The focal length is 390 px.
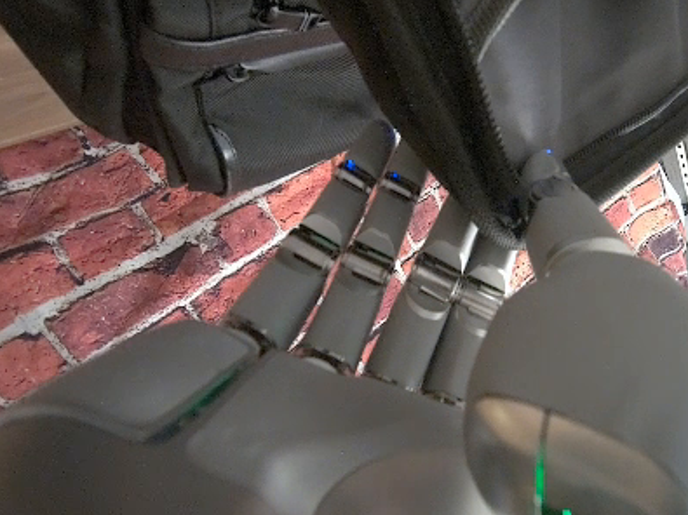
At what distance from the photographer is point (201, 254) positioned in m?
0.600

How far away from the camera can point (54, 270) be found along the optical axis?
21.64 inches

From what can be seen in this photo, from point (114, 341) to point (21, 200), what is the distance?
183 millimetres

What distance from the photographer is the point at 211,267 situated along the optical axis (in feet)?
1.979

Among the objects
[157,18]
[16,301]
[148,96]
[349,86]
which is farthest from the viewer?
[16,301]

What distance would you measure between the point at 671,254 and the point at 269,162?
1.105 meters

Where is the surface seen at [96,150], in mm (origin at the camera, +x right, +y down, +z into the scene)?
(-308, -126, 606)

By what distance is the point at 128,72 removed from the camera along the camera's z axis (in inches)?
9.48

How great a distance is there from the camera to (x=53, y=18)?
0.728ft

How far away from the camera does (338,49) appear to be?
10.99 inches

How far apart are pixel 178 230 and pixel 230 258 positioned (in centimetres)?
7.2

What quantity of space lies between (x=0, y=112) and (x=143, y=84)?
0.363 m

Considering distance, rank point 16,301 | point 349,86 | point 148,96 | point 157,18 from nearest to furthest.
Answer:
point 157,18
point 148,96
point 349,86
point 16,301

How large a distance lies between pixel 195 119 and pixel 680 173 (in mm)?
2380

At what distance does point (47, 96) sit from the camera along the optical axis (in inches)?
20.22

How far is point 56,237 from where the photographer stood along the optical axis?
0.561 meters

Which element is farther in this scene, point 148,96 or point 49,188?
point 49,188

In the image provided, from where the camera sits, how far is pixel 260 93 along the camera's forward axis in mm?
260

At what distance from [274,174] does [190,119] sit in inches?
3.22

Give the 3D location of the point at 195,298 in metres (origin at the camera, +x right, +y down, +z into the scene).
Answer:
(-0.193, 0.054, 0.592)

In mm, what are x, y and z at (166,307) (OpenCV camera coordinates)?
(-223, 63, 577)

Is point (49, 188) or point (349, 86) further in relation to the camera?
point (49, 188)

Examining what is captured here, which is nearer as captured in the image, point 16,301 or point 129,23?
point 129,23
